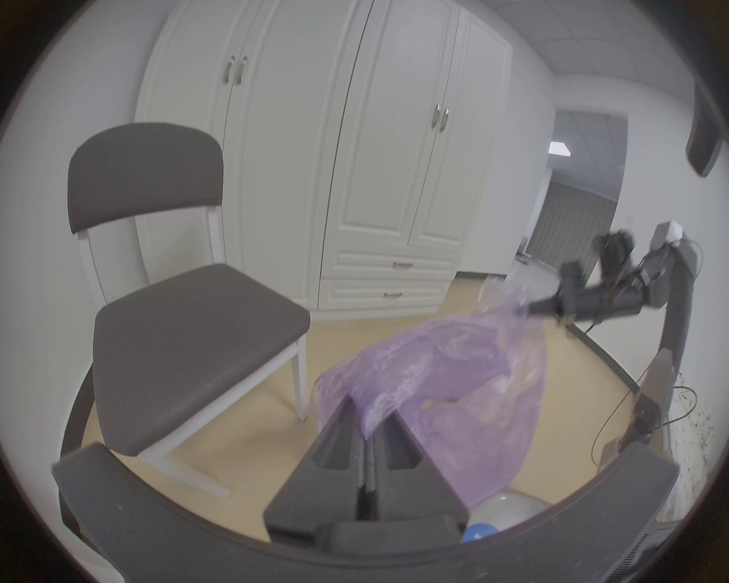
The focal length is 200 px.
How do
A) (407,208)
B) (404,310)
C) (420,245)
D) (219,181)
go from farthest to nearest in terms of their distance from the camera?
(404,310)
(420,245)
(407,208)
(219,181)

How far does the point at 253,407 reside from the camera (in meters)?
0.547

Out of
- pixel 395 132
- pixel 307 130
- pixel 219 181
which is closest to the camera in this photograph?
pixel 219 181

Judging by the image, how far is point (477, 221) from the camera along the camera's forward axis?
163.3 centimetres

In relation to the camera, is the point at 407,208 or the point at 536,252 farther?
the point at 536,252

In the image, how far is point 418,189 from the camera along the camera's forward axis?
2.588ft

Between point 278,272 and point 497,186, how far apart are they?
1986 millimetres

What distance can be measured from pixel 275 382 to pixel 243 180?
0.738 m

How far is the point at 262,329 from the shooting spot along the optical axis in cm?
30.5

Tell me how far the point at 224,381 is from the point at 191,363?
60 mm

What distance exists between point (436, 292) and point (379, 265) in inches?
17.84

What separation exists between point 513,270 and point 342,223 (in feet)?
11.686

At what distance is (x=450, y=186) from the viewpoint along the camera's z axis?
821 millimetres

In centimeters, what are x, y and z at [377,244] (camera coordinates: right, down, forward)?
(6.2, -21.4, 86.7)

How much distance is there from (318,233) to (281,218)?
15.6 centimetres

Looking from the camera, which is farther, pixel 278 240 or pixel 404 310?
pixel 404 310

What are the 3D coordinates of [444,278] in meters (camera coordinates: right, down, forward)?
(0.480, -0.083, 1.119)

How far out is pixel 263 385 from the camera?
634 mm

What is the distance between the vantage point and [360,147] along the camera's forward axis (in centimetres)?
62.9

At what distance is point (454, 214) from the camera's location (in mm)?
910

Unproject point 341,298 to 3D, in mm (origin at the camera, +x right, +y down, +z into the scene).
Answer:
(-114, 32, 973)

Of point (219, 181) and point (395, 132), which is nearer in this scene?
point (219, 181)

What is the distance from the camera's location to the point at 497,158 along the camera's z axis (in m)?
1.330
